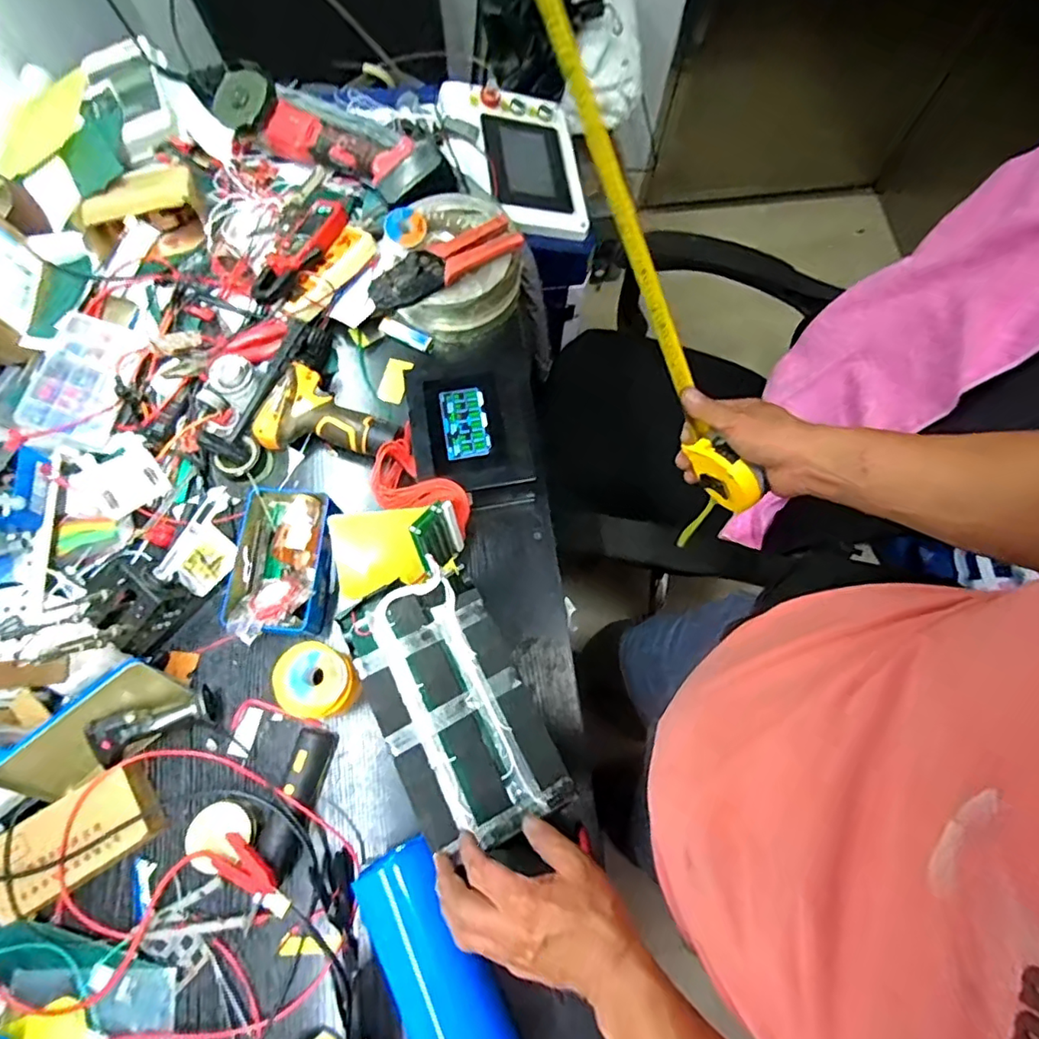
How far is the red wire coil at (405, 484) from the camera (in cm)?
69.0
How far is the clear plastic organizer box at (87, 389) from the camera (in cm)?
76.1
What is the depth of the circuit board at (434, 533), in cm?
61.7
